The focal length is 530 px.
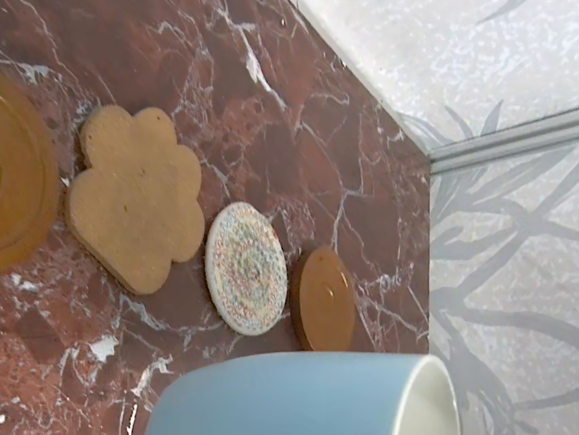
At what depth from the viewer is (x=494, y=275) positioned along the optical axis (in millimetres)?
849

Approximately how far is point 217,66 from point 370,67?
1.116 feet

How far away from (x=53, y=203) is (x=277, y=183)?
25.5 cm

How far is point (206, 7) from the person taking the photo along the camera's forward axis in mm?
476

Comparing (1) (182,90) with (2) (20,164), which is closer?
(2) (20,164)

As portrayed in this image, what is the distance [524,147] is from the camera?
874 mm

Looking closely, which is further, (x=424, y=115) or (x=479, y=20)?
(x=424, y=115)

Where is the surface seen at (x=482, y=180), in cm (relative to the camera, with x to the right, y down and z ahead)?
(29.9, -4.6, 91.3)

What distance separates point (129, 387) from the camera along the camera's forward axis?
0.337m

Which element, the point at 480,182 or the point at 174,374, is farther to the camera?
the point at 480,182

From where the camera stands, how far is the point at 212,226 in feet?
1.402

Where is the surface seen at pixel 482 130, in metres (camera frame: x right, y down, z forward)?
(0.288, -0.117, 0.895)

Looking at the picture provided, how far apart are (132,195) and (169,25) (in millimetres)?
143

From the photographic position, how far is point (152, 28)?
0.416 m

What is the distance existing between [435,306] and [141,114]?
0.637 meters

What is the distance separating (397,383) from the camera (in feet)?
0.532

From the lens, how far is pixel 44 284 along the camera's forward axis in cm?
30.0
